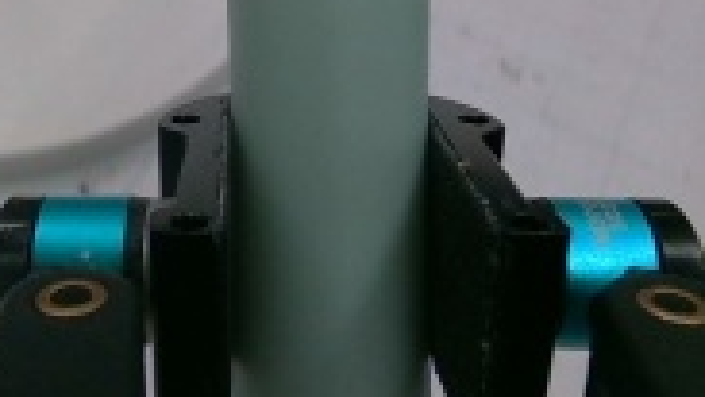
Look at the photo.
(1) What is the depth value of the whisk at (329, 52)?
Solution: 7.8 centimeters
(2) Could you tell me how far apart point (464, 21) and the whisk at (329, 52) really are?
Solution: 23.0 centimeters
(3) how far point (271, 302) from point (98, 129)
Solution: 16.7 centimeters
